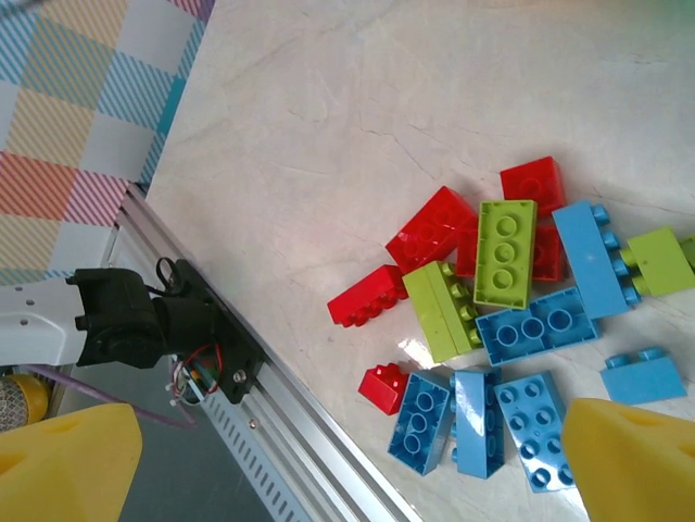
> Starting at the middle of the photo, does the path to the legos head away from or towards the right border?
towards
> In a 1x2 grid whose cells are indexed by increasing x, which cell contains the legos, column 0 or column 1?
column 1
